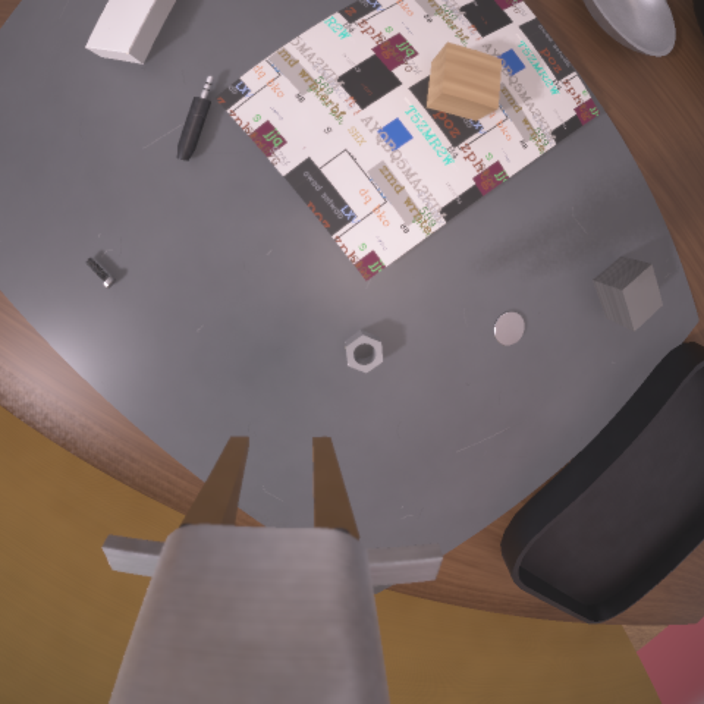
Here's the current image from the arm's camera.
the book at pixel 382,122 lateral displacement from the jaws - Right: 0.046 metres.
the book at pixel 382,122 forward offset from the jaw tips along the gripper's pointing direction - 0.068 metres.
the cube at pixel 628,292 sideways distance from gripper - Right: 0.195 metres.
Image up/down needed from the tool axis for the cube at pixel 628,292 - Up.
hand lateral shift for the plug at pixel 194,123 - Left: 0.047 metres.
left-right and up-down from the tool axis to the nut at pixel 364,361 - Right: 0.042 metres and up: 0.002 metres.
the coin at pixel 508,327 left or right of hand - Right.
